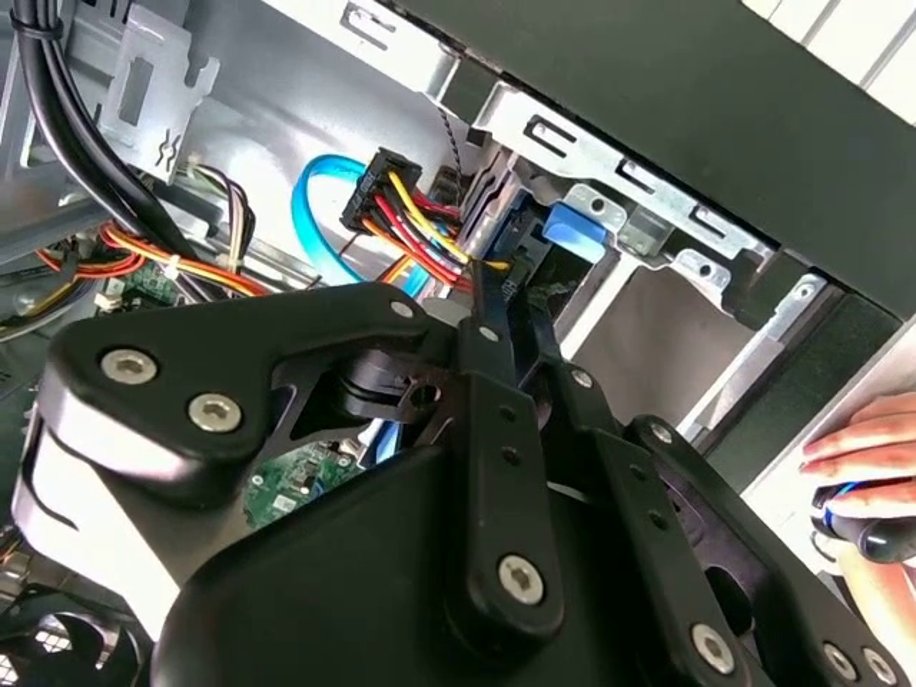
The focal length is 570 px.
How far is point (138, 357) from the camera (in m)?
0.07
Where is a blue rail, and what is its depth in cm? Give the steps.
Position in the image: (578, 228)
Endpoints: (546, 217), (606, 249)
Span in the image = sqrt((606 - 546)**2 + (249 - 217)**2) = 68 px
True span ~ 1.8 cm
Distance = focal length * true span / span in the image = 570 * 1.8 / 68 = 15.1 cm
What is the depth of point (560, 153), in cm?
13.3
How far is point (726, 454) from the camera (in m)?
0.16
